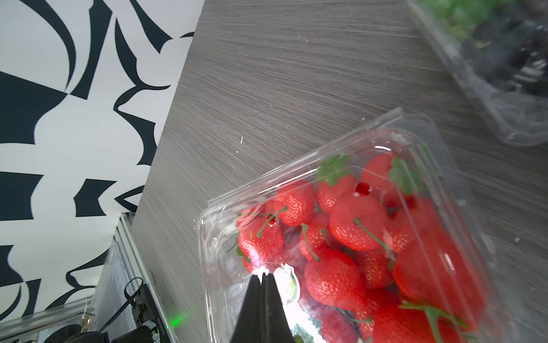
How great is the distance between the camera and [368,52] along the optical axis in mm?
194

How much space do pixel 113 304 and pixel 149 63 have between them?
0.56m

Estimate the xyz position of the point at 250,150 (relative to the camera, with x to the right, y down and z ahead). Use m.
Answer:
(-0.020, -0.030, 0.273)

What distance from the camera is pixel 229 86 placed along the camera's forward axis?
31.8cm

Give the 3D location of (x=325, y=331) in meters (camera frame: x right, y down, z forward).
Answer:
(0.042, 0.101, 0.131)

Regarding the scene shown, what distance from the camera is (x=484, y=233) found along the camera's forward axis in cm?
13.3

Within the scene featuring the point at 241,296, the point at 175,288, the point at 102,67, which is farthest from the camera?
the point at 102,67

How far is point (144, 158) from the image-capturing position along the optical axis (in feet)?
1.68

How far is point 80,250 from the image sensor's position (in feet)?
1.65

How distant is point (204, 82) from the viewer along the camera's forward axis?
0.36 metres

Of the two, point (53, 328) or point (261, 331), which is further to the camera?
point (53, 328)

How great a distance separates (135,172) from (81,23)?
302 millimetres

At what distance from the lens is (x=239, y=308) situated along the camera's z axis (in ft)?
0.78

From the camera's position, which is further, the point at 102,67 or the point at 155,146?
the point at 155,146

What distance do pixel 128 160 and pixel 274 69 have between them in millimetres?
434

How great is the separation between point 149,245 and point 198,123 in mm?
275

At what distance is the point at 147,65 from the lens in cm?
42.9
